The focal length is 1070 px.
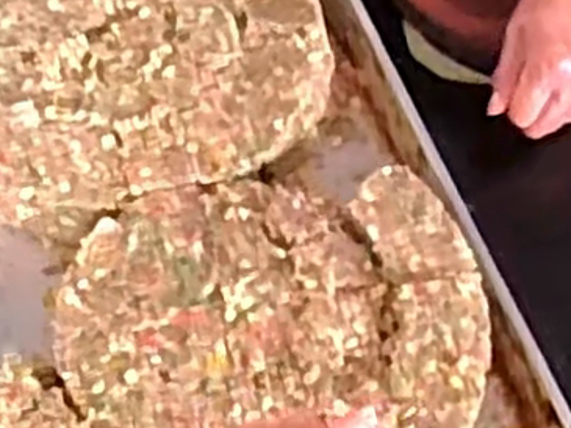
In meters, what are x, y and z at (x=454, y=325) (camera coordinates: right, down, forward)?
(0.100, 0.068, 0.655)

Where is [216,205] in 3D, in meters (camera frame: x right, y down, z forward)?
(-0.046, -0.005, 0.701)

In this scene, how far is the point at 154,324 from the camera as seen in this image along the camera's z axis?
64.9 centimetres

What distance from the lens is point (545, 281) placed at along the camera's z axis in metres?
0.76

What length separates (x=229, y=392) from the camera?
62.6 cm

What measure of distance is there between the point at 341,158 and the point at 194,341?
21.3 centimetres

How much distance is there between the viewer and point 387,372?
640 mm

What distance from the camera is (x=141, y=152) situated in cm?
72.0

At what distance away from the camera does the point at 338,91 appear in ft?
2.63

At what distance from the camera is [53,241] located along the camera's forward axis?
741 mm

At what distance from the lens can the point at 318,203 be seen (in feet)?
2.33

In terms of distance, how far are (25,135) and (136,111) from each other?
0.255 feet

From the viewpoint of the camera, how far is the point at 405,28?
866 millimetres

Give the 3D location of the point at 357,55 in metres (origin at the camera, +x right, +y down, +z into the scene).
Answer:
(0.052, -0.119, 0.827)

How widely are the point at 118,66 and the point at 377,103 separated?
0.630 feet

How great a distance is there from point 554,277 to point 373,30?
0.725 feet

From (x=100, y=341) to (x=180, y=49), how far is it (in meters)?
0.24

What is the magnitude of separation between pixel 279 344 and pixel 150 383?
82 mm
